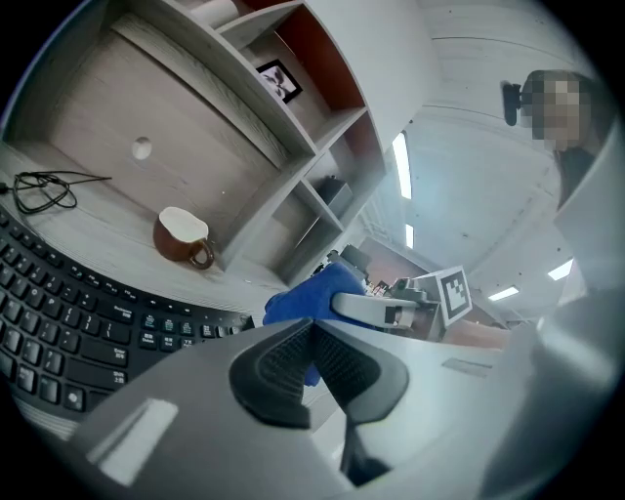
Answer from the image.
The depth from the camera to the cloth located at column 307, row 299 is 17.1 centimeters.
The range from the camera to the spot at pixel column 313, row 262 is 50.5 centimeters.
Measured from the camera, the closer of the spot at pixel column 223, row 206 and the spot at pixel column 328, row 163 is the spot at pixel column 223, row 206.
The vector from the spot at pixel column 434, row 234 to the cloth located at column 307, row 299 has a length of 407.0 centimeters.
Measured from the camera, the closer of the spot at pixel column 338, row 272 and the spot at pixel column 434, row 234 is the spot at pixel column 338, row 272.
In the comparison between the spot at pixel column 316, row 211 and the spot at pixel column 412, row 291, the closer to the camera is the spot at pixel column 412, row 291.
